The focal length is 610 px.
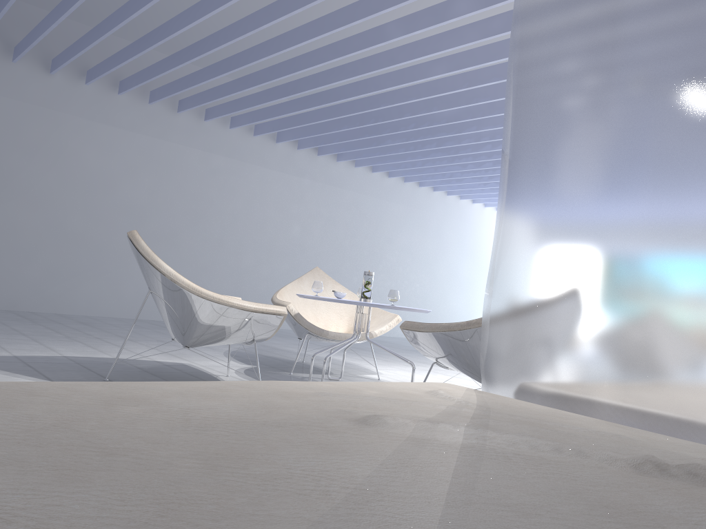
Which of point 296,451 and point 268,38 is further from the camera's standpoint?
point 268,38

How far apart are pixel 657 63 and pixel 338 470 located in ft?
3.59

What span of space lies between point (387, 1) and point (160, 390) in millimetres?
3732

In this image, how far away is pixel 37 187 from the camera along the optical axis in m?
6.26

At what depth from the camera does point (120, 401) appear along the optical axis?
29.0 inches

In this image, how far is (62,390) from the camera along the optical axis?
76 cm

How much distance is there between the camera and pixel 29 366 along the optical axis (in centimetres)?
313

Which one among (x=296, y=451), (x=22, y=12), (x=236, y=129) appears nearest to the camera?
(x=296, y=451)

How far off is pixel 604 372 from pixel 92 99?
260 inches

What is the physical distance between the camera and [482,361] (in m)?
1.41

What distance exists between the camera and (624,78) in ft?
4.23

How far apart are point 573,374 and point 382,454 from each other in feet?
2.52

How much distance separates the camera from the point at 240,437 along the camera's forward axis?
63 cm

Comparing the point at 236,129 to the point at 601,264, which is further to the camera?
the point at 236,129

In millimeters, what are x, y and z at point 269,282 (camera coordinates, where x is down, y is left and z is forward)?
(234, 1115, 8140)

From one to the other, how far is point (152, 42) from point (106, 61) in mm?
1169

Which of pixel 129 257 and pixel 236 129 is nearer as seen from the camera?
pixel 129 257

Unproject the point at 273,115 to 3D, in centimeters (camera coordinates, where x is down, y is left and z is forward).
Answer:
(-169, 90, 691)

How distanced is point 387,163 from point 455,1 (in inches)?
177

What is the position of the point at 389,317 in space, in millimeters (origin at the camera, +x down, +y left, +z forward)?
(383, -259, 4382)

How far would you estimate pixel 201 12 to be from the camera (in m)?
4.50

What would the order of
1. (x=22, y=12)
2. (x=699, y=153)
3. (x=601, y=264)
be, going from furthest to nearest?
(x=22, y=12) > (x=601, y=264) > (x=699, y=153)

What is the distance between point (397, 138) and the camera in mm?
7380
